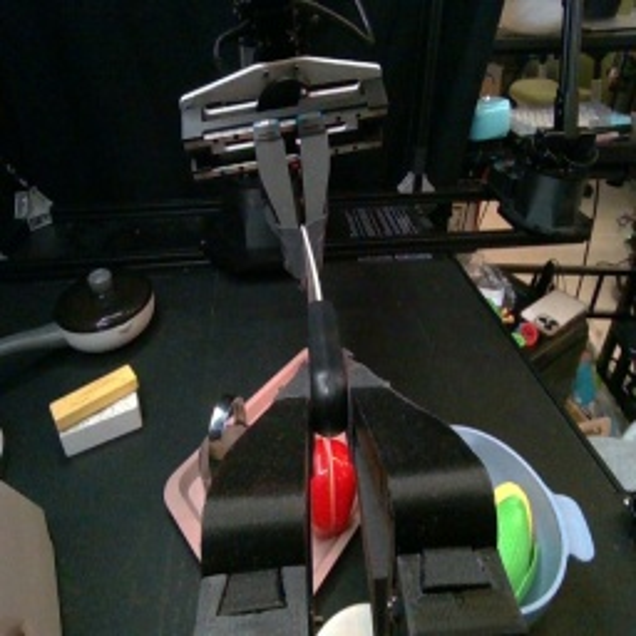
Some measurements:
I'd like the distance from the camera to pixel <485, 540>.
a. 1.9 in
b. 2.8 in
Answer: b.
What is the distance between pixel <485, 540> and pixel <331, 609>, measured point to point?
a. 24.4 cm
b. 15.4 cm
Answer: a.
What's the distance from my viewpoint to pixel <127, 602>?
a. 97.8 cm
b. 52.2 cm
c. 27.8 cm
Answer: c.
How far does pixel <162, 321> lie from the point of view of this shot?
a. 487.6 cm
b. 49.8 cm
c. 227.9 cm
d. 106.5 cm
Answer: b.
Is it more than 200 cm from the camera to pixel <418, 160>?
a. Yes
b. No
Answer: b.
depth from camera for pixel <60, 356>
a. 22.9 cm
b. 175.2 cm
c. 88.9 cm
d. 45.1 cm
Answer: d.
